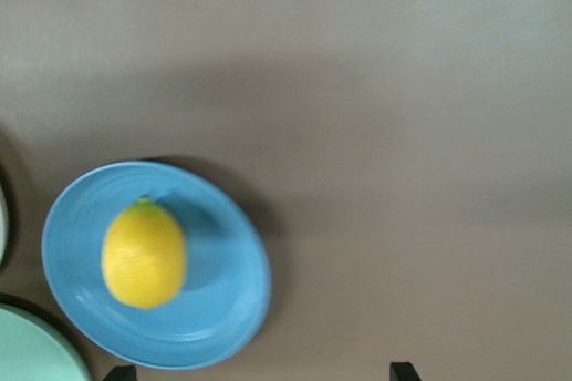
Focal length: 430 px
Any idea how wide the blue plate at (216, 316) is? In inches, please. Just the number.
7.7

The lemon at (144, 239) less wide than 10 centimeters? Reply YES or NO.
YES

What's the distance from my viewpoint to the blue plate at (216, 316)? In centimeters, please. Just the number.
38.7

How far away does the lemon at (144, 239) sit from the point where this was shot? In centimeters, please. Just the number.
31.5

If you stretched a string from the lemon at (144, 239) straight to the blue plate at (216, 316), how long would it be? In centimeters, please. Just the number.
11.1

